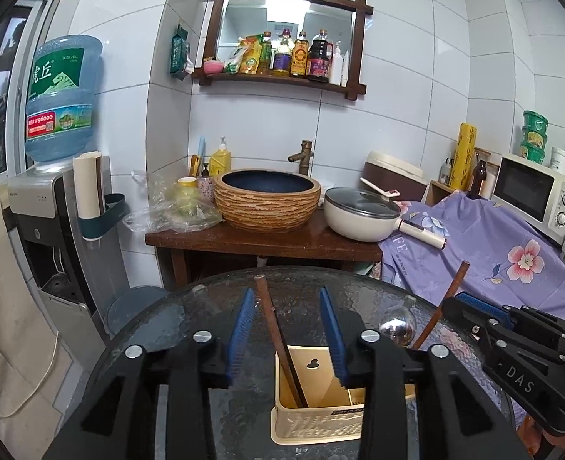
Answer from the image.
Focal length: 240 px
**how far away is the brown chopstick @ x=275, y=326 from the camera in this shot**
It's about 19.0 cm away.

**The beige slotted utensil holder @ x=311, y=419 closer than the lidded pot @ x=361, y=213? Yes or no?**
Yes

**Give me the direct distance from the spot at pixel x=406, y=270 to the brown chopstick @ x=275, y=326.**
Roughly 67.3 cm in a straight line.

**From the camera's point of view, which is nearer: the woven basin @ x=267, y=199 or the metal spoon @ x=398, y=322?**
It looks like the metal spoon is nearer.

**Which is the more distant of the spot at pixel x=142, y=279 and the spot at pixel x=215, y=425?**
I think the spot at pixel x=142, y=279.

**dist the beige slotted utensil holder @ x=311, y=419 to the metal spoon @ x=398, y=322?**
~13.6 cm

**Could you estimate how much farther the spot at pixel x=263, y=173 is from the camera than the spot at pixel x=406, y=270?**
The spot at pixel x=263, y=173 is 27.3 cm farther back.

